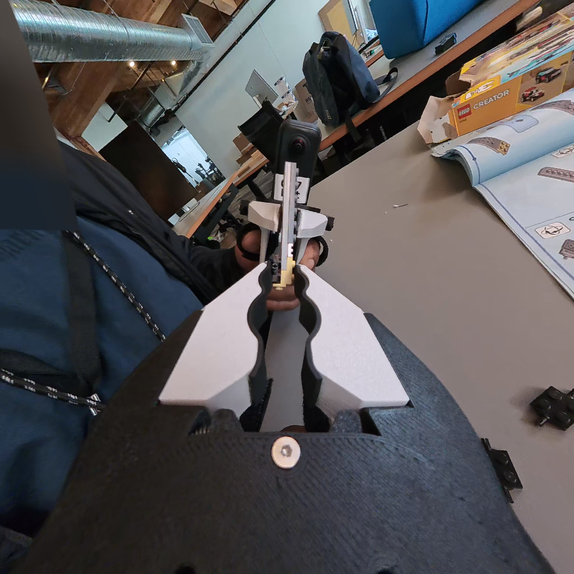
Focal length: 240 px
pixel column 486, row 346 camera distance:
17.5 centimeters
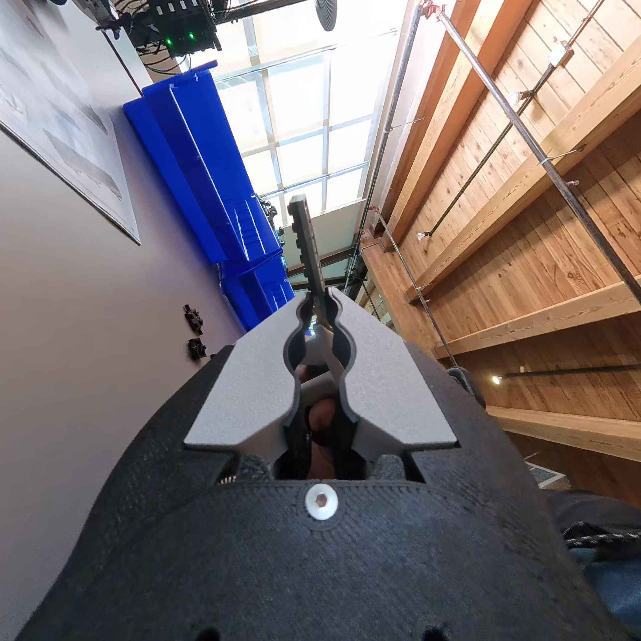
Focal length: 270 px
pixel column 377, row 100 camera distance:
313.6 centimeters
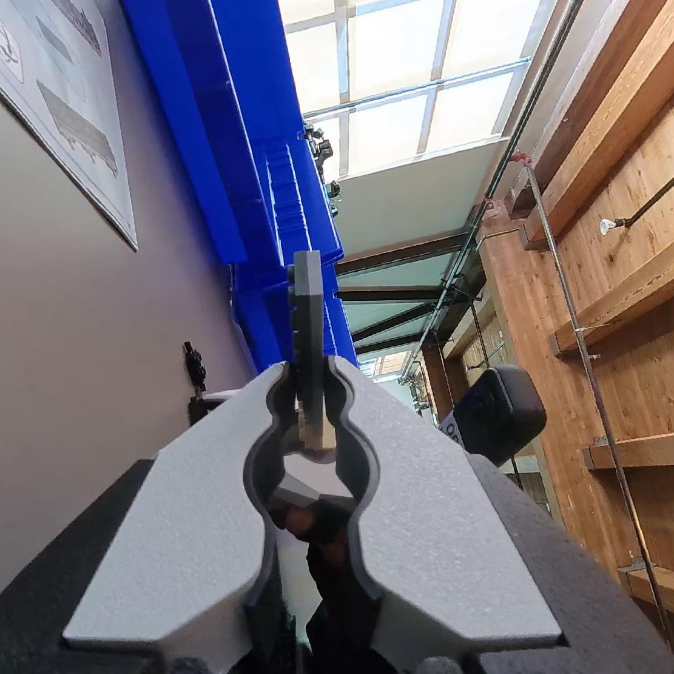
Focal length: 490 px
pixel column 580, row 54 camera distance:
407.6 centimeters
